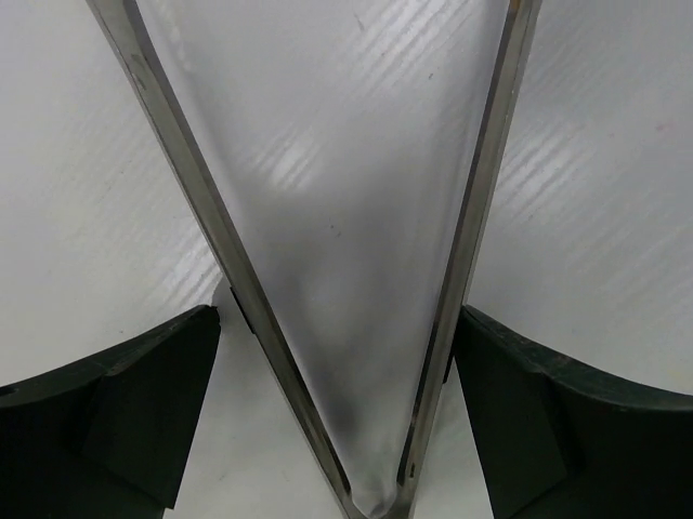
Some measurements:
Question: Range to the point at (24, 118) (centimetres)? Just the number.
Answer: 13.4

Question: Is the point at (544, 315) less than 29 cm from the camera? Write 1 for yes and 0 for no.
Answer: 1

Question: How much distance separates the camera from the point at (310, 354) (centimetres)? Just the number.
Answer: 15.3

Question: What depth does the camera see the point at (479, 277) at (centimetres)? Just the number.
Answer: 14.3

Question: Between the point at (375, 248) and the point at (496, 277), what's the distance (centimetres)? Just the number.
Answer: 4.2

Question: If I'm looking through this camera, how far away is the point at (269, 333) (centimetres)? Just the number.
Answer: 15.1

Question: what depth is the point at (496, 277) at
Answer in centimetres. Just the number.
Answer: 14.3

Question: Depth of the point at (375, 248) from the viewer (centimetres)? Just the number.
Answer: 14.1

